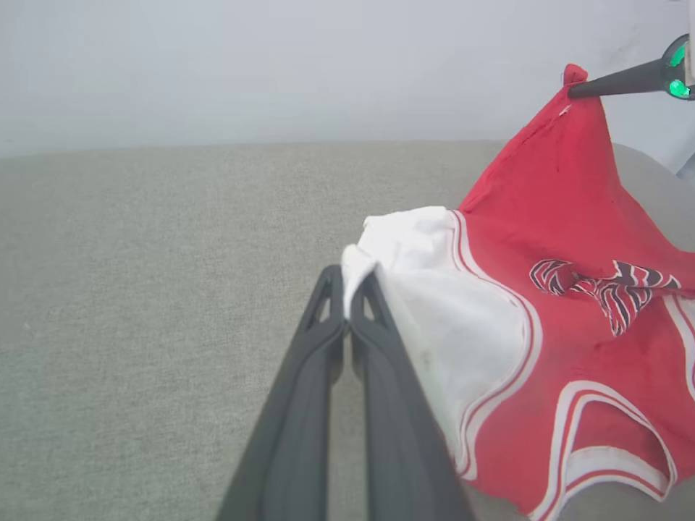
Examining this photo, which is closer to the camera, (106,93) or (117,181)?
(117,181)

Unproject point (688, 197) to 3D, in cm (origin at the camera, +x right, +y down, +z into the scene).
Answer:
(53.2, -9.7, 51.4)

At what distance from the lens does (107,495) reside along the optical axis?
20.5 centimetres

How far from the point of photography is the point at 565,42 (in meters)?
0.622

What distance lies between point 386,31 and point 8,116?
0.576 meters

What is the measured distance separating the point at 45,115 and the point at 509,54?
76.4 centimetres

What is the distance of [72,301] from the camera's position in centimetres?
27.6

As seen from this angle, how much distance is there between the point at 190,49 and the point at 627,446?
66.3 centimetres

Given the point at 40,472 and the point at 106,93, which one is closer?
the point at 40,472

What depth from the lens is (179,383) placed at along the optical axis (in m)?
0.246

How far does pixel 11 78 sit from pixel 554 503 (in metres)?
0.761

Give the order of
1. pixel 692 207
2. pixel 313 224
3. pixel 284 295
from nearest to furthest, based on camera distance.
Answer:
pixel 284 295, pixel 313 224, pixel 692 207

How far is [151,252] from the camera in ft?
1.029

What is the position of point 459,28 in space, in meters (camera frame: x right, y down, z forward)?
(0.186, -0.386, 0.564)

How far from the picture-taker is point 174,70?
51.4 centimetres

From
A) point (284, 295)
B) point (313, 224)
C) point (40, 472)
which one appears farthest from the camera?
point (313, 224)

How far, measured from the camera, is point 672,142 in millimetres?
913

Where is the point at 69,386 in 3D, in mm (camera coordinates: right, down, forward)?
(-183, 83, 237)

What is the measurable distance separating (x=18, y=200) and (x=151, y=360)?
0.250 metres

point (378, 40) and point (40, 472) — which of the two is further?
point (378, 40)

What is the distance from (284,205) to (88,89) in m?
0.384

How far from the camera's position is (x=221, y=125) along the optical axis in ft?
1.933

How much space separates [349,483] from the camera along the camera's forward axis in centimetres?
21.9
